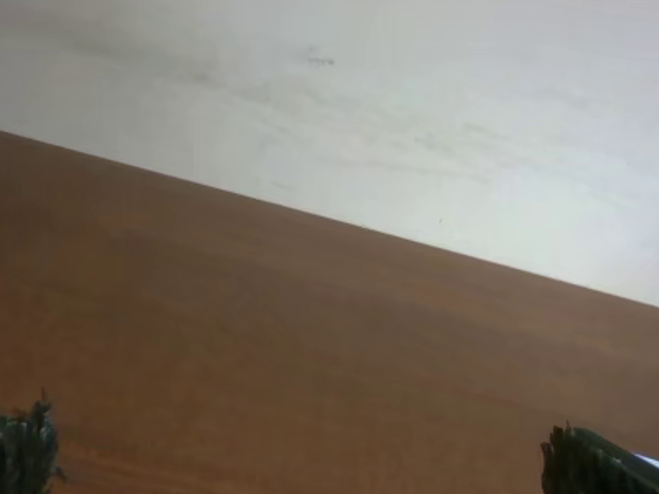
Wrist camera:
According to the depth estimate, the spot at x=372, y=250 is 0.593 m from the camera.
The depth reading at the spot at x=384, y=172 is 0.608 m.
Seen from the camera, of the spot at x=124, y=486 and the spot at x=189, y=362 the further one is the spot at x=189, y=362.
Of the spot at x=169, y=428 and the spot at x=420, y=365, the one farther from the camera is the spot at x=420, y=365.
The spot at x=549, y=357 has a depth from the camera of 0.489 m.
